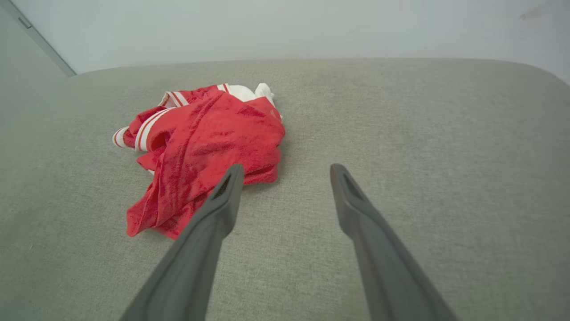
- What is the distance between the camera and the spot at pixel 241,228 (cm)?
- Approx. 21.1 centimeters
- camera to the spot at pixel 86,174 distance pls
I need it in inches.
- Approx. 11.0 inches
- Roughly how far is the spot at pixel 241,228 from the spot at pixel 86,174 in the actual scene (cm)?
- Approx. 23.8 centimeters
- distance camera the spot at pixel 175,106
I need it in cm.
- Approx. 30.3 centimeters
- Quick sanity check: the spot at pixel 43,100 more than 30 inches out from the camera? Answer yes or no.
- No
